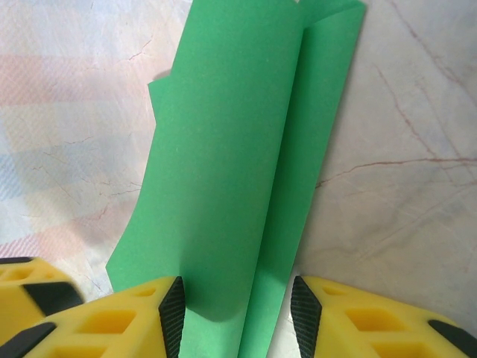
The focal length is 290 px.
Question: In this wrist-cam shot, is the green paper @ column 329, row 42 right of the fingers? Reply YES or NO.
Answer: YES

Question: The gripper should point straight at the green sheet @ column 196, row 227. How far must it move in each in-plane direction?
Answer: left by 1.2 centimeters; up by 2.4 centimeters

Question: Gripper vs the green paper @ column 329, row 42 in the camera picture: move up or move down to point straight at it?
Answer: up

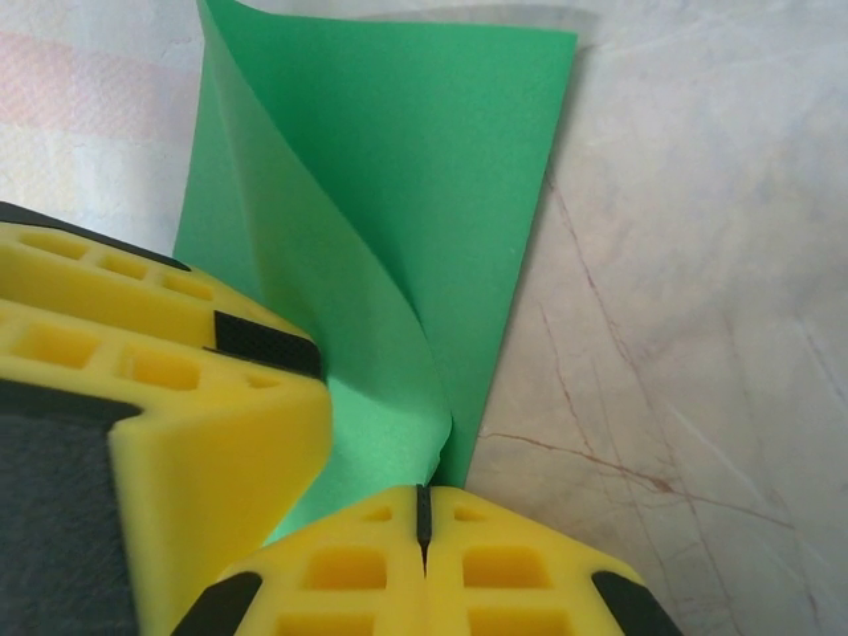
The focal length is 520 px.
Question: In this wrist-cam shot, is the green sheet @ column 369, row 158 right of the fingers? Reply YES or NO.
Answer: NO

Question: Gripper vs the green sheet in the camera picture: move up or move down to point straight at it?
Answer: up

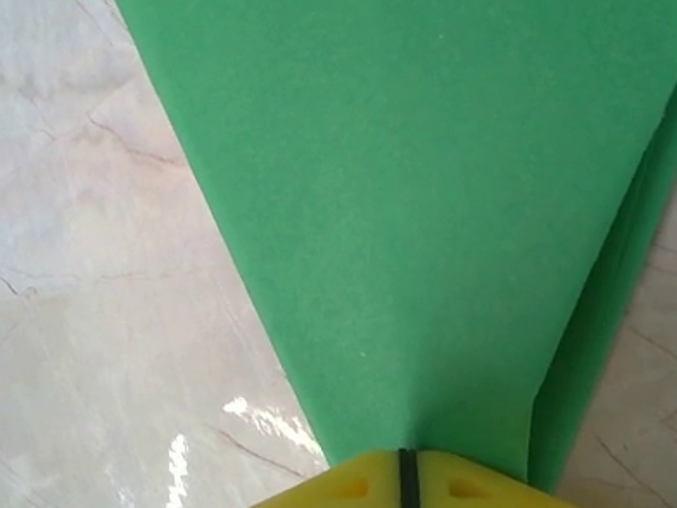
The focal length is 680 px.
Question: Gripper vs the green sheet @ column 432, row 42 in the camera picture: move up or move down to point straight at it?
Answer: up

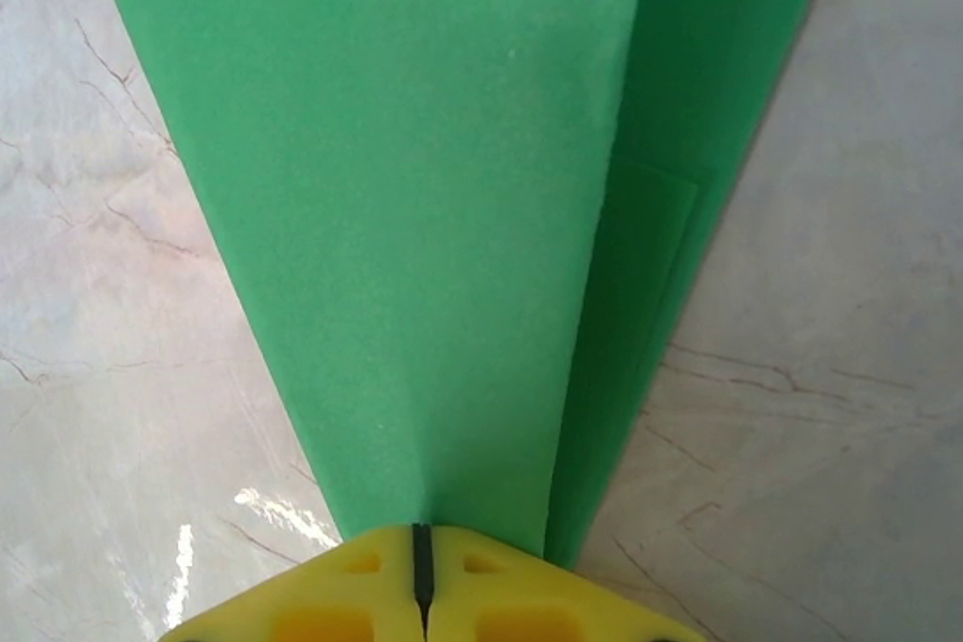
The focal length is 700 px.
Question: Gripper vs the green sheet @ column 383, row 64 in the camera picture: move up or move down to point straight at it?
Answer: up

